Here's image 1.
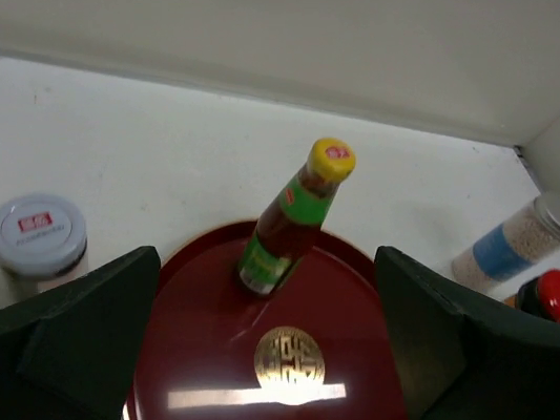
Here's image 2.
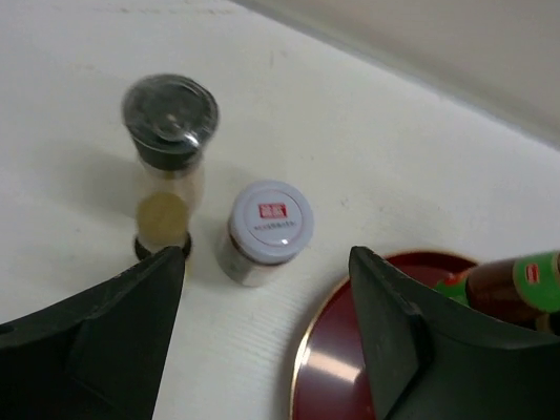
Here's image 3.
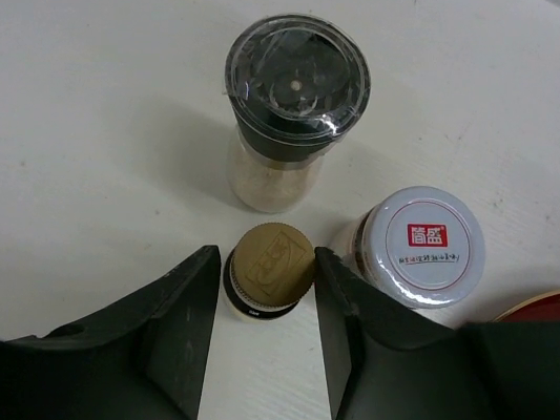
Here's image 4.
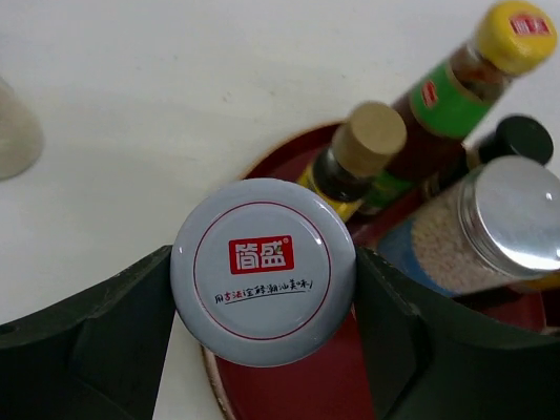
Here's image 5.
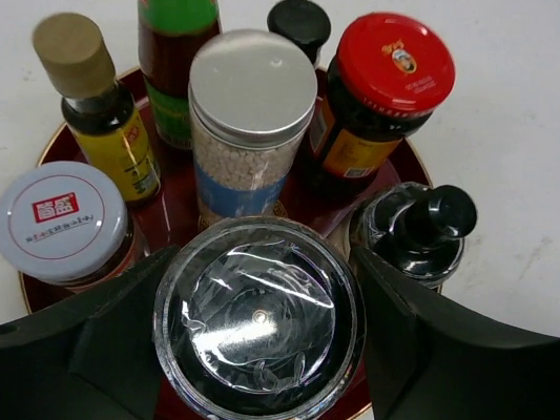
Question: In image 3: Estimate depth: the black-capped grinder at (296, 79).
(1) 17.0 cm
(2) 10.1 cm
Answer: (1)

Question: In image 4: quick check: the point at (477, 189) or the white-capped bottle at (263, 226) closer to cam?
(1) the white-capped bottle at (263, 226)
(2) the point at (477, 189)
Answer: (1)

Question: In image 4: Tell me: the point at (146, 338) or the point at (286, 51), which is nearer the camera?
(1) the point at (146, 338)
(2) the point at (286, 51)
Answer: (1)

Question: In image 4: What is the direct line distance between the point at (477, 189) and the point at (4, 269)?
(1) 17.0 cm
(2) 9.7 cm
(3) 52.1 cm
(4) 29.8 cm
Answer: (4)

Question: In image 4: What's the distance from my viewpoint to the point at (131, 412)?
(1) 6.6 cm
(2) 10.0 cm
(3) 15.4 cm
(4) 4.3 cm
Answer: (2)

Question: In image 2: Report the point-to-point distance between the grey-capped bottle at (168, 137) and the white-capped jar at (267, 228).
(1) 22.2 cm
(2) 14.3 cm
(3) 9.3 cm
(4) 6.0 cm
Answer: (3)

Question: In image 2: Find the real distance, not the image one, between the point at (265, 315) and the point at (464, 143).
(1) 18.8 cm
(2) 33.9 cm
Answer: (2)

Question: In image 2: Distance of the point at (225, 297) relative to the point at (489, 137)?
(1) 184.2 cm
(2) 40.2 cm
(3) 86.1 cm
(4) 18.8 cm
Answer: (2)

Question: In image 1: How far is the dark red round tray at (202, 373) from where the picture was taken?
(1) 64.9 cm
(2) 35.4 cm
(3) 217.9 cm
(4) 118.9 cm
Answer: (2)

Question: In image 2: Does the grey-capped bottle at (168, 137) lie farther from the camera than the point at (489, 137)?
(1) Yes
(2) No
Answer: (2)

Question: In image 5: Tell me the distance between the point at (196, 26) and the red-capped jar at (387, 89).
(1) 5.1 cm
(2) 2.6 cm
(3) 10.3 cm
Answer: (3)

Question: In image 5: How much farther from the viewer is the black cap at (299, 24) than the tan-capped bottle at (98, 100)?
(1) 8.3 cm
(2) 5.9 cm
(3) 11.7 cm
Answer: (2)

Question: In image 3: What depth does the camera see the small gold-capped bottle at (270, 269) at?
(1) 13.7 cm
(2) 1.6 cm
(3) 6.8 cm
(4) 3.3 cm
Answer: (1)

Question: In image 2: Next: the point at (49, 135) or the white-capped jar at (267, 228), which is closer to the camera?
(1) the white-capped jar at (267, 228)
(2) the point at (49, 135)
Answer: (1)

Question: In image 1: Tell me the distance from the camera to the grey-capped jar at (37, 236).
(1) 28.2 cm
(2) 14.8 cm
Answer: (1)

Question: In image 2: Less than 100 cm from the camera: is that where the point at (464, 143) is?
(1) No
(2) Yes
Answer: (2)

